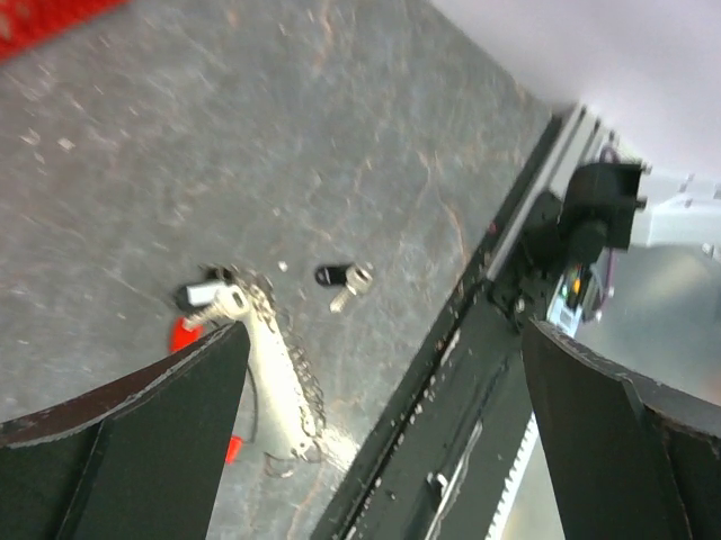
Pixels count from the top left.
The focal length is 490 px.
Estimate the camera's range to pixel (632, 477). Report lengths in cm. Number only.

8.0

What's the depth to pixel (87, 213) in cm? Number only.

40.3

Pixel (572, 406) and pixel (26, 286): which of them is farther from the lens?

pixel (26, 286)

